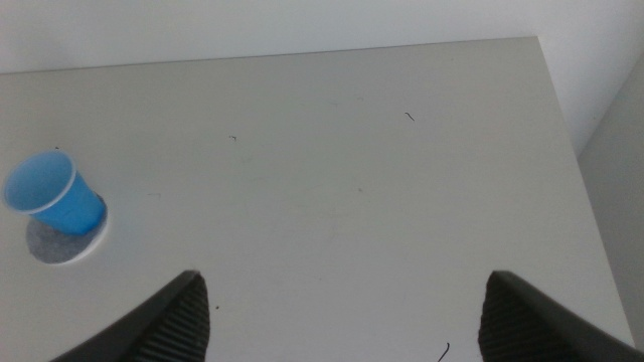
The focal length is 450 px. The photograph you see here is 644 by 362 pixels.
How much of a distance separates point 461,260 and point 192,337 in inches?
14.99

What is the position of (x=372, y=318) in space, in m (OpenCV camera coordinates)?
(0.047, 0.128, 0.424)

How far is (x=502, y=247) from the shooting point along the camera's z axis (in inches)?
17.66

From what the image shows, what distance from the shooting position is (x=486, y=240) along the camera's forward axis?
45.4 centimetres

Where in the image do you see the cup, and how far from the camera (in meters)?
(53, 194), 0.440 meters

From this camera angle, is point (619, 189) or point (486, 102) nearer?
point (486, 102)

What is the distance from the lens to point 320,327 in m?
0.42

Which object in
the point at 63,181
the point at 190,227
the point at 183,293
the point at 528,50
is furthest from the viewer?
the point at 528,50

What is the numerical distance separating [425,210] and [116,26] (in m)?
0.43

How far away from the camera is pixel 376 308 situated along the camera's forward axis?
42.9 cm

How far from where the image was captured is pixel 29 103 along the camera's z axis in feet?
1.90

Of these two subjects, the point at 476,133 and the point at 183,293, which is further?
the point at 476,133

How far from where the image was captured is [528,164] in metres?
0.50

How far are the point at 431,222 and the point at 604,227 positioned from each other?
45.4 cm

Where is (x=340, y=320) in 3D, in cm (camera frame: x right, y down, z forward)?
(1.7, 13.1, 42.6)

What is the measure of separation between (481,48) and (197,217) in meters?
0.42

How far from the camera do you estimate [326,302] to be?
1.436 feet

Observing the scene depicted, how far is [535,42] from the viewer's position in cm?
59.5
